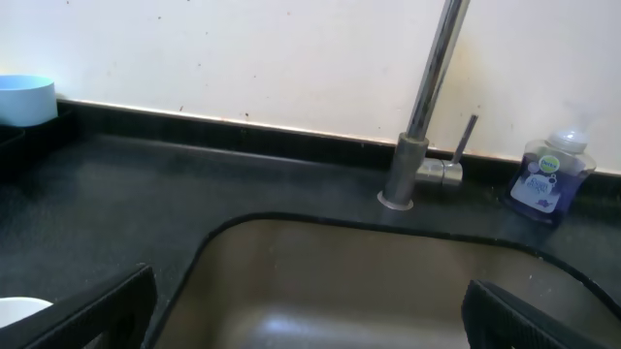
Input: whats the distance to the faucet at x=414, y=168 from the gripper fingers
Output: about 28.3 cm
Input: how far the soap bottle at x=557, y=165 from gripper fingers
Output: about 38.9 cm
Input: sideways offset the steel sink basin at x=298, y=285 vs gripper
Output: left 1.8 cm
